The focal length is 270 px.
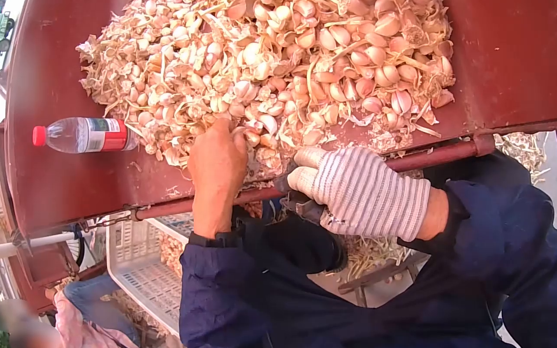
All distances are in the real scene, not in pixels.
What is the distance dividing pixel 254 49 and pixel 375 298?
2.435ft

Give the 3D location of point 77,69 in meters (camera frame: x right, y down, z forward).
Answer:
(-0.429, -0.215, 0.415)

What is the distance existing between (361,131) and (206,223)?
21.2cm

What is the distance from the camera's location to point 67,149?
0.38 m

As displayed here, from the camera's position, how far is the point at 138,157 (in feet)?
1.62

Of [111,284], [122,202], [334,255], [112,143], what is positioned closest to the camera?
[112,143]

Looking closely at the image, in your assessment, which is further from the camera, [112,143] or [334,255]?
[334,255]

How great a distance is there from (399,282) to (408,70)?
63.3 centimetres

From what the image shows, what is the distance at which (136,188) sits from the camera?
507mm

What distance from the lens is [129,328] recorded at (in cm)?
99.3

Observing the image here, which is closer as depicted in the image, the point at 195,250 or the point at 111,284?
the point at 195,250

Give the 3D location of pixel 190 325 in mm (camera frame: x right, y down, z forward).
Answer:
(-100, 173, 258)

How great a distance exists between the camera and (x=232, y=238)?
297 mm

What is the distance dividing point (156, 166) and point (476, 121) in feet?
1.71

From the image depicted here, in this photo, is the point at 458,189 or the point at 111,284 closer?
the point at 458,189

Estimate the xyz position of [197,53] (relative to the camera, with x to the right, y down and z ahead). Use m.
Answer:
(-0.125, -0.183, 0.368)

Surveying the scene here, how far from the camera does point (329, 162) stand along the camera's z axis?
0.751ft

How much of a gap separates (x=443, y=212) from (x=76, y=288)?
1.28 metres

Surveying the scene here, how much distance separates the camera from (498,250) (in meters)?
0.18

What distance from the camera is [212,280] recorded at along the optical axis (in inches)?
10.31

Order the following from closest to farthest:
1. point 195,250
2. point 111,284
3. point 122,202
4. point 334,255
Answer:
1. point 195,250
2. point 122,202
3. point 334,255
4. point 111,284

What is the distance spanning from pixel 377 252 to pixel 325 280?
0.617ft

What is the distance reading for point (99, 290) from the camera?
93.3cm
